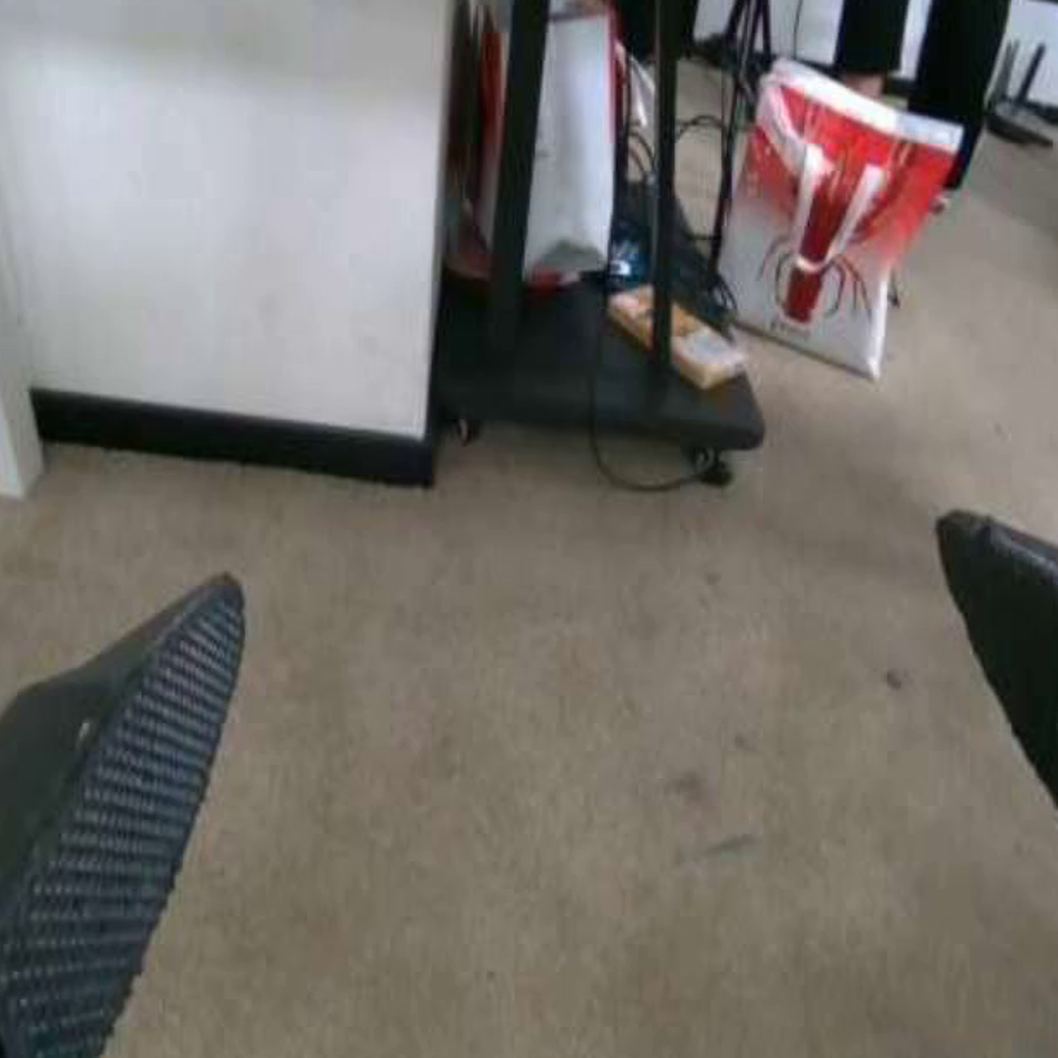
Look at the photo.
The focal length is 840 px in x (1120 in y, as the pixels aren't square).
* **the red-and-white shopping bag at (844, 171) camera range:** 1.21 metres
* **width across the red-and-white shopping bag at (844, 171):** 0.26 metres
